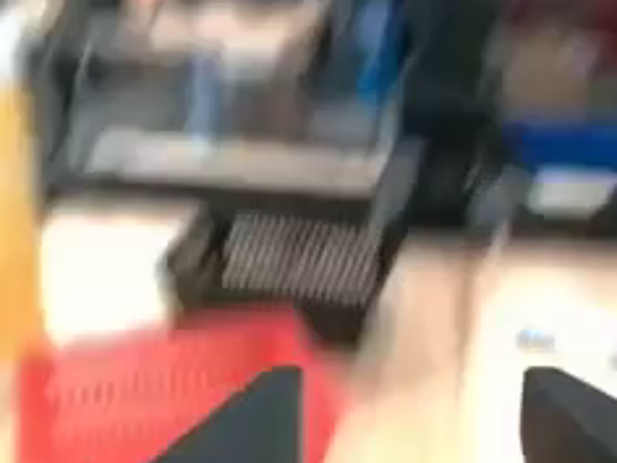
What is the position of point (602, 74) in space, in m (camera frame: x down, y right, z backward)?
(-0.622, 1.172, -3.345)

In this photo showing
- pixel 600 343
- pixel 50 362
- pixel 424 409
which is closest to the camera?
pixel 50 362

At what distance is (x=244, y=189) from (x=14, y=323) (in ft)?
1.147

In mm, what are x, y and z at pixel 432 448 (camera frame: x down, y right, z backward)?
(124, 71, -478)

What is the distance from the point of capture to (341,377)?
0.546 m

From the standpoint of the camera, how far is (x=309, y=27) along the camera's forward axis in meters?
2.501

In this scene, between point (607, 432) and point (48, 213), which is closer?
point (607, 432)

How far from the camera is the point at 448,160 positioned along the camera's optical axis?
737 mm

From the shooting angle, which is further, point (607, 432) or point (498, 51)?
point (498, 51)

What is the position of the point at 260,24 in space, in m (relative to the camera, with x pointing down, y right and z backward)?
(-0.577, -0.133, -2.408)

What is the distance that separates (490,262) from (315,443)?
1.124 ft

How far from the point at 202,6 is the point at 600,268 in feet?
6.906

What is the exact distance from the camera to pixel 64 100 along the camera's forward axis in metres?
2.927

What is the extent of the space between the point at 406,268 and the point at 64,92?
7.990ft

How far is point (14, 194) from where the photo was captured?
0.487m

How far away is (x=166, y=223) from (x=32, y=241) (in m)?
0.279

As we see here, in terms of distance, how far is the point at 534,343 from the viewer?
23.20 inches

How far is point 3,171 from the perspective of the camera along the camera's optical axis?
47.6 centimetres

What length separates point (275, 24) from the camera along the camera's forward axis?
2414 mm

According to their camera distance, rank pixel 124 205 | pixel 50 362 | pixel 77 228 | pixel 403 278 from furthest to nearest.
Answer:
pixel 124 205
pixel 77 228
pixel 403 278
pixel 50 362

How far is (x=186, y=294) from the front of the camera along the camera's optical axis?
563 millimetres

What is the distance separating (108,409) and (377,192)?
382mm

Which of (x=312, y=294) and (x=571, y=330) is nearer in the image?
(x=312, y=294)
